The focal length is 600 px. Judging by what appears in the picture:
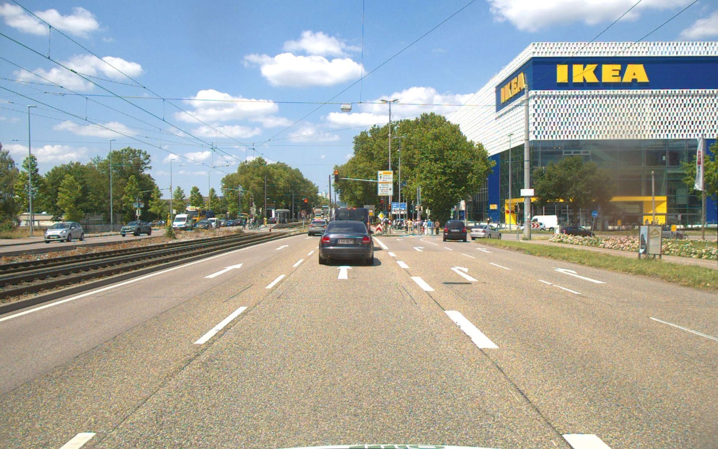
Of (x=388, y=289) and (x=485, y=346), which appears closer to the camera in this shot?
(x=485, y=346)

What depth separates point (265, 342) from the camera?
24.3ft

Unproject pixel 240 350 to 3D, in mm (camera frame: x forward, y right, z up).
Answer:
(6905, -1422, -1412)

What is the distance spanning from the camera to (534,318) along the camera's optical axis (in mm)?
9515

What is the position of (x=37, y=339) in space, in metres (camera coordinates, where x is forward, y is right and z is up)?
(7.63, -4.13, -1.43)

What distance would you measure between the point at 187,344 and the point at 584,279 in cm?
1201

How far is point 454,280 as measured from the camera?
1547 cm

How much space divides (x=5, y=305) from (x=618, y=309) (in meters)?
11.0

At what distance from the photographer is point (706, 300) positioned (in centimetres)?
1204

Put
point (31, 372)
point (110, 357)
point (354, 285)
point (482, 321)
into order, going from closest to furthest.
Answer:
point (31, 372) < point (110, 357) < point (482, 321) < point (354, 285)

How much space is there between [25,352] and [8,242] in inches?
1775

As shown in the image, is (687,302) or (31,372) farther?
(687,302)

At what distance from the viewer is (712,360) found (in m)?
6.78

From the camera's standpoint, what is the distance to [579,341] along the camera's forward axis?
7.80 meters

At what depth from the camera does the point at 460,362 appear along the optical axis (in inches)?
255

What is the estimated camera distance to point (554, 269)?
19.4 m

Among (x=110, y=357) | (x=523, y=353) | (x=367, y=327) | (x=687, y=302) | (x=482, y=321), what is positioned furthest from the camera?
(x=687, y=302)

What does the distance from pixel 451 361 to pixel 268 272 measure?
11.2 meters

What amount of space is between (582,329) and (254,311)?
5088 millimetres

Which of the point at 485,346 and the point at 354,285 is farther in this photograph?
the point at 354,285

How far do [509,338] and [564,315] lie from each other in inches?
96.5

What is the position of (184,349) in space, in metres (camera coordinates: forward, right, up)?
(6.95, -2.07, -1.41)

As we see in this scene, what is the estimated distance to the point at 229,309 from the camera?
33.3 ft
